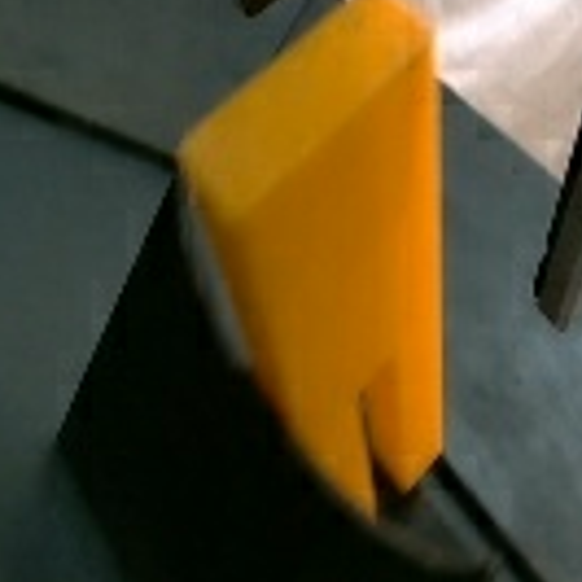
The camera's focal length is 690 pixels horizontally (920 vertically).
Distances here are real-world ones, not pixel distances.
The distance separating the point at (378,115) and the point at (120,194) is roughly 28.9 cm.
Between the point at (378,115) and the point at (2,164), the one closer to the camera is the point at (378,115).
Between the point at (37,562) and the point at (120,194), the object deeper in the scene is the point at (120,194).
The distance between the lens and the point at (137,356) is 20.5 cm.
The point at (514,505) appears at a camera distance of 36.6 cm.
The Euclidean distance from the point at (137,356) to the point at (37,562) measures 4.8 cm.
